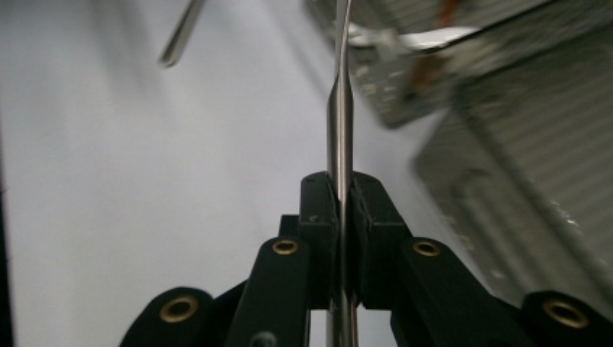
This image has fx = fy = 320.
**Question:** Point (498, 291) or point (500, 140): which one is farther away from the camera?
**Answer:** Point (500, 140)

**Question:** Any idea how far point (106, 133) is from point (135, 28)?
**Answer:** 108 millimeters

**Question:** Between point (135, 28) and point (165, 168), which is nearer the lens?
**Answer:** Point (165, 168)

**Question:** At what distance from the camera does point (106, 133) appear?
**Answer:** 233 millimeters

